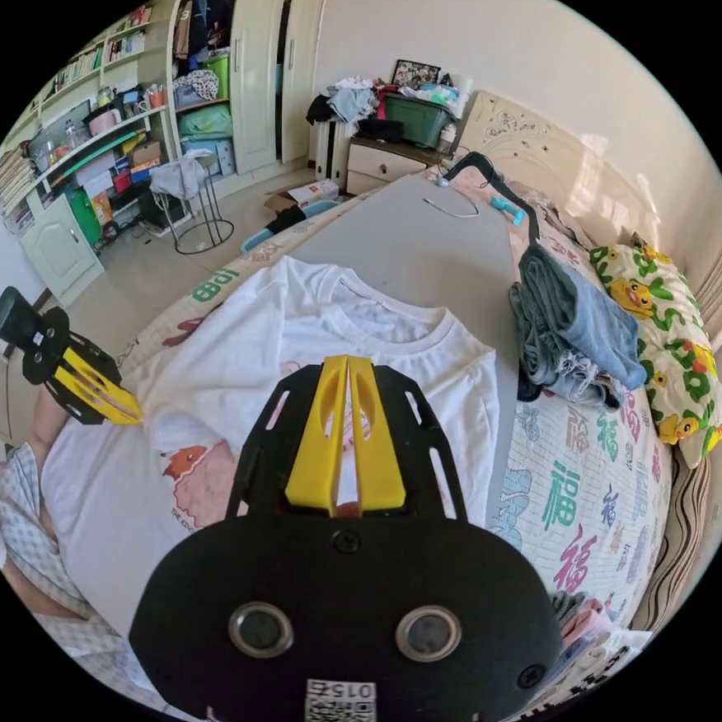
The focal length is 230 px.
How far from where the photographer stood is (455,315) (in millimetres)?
337

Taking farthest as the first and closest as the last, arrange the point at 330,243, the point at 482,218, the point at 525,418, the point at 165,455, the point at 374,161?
the point at 374,161 → the point at 482,218 → the point at 330,243 → the point at 525,418 → the point at 165,455

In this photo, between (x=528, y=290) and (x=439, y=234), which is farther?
(x=439, y=234)

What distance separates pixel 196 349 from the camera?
0.756 feet

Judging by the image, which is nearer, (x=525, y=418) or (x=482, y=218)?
(x=525, y=418)

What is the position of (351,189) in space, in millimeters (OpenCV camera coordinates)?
(-44, -1052, 1209)

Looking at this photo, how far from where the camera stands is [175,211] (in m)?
0.968

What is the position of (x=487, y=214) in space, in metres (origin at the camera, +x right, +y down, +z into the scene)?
(0.438, -0.494, 0.638)

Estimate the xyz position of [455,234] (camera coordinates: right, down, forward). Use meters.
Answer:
(0.230, -0.301, 0.487)

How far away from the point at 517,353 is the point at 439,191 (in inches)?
26.11

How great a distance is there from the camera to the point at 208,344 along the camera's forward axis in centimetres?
23.7

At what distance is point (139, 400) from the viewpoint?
0.606 ft

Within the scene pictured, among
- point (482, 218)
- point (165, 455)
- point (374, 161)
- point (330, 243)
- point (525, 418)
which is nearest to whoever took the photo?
point (165, 455)

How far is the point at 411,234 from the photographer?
0.445 metres

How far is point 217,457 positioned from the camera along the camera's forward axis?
18.6cm

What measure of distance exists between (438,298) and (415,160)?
1095mm

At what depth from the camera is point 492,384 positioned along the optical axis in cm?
26.1

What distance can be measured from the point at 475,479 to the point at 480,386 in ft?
0.356

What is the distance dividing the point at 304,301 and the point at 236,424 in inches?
6.95

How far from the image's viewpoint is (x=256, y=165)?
4.194ft

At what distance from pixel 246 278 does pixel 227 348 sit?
143 mm

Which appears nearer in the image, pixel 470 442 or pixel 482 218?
pixel 470 442

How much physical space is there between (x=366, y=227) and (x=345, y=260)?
0.435 ft
